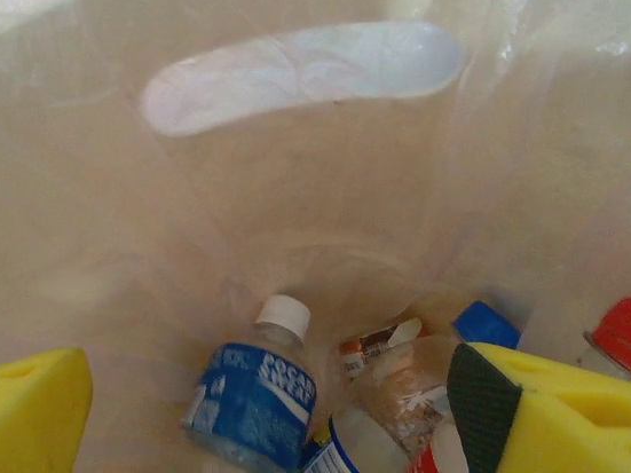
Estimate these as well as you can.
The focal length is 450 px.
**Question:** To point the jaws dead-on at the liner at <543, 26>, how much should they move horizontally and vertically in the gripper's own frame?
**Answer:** 6.1cm right, 6.3cm up.

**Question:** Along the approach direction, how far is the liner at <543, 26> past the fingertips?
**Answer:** Roughly 3.9cm.

